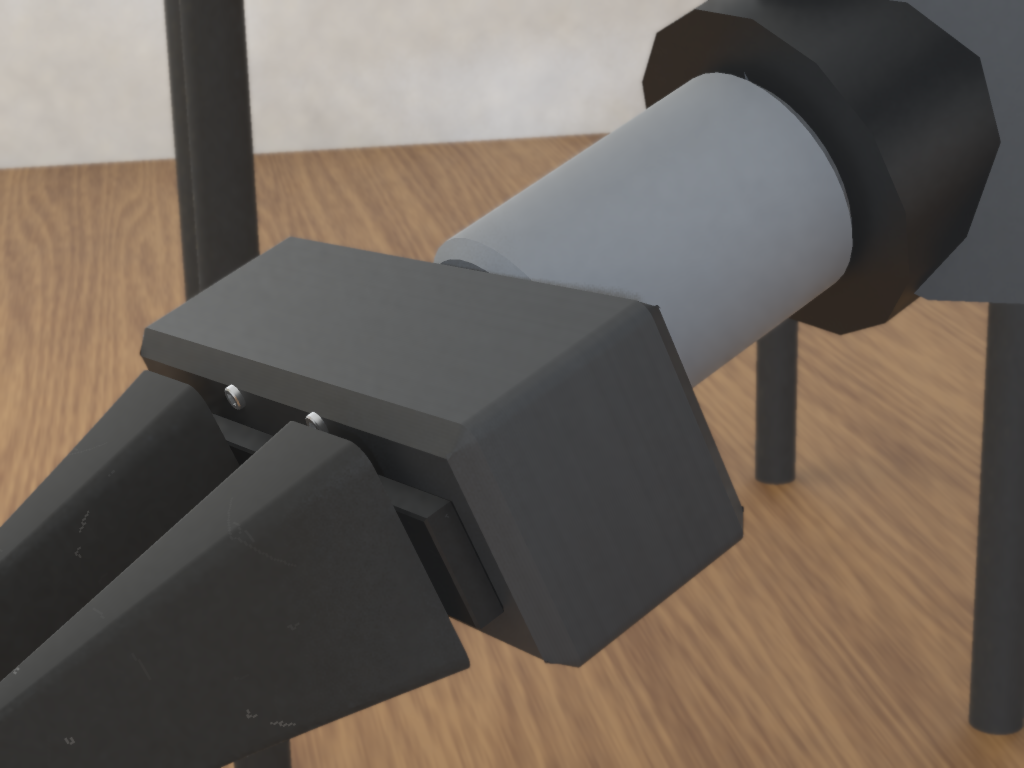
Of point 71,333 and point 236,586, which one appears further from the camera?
point 71,333

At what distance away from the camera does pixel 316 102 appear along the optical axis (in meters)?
2.580

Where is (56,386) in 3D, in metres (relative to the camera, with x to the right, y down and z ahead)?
(-0.369, 0.002, 1.680)

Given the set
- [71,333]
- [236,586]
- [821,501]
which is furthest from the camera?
[71,333]

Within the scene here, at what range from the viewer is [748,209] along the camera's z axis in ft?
1.324

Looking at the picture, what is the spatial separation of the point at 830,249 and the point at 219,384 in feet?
0.409

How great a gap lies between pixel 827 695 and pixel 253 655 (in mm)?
812

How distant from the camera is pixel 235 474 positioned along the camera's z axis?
13.97 inches

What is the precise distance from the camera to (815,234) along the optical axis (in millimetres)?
412

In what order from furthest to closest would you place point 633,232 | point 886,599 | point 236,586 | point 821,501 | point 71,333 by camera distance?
point 71,333
point 821,501
point 886,599
point 633,232
point 236,586

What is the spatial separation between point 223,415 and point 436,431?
0.292 ft

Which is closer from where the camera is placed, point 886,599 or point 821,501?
point 886,599

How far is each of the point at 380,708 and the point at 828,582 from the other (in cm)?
30.7

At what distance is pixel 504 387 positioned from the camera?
334 mm

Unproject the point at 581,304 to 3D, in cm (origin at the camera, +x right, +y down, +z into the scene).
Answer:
(1.2, -1.3, 35.1)

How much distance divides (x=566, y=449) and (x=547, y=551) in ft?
0.056

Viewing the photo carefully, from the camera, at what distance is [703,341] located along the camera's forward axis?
1.322 feet

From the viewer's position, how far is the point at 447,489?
33.7cm

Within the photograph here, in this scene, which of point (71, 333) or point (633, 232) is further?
point (71, 333)

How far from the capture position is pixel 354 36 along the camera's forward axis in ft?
8.413

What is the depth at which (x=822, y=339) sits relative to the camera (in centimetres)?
175.5

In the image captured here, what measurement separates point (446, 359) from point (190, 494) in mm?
69

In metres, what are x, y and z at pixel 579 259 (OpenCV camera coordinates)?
(0.013, -0.023, 0.390)
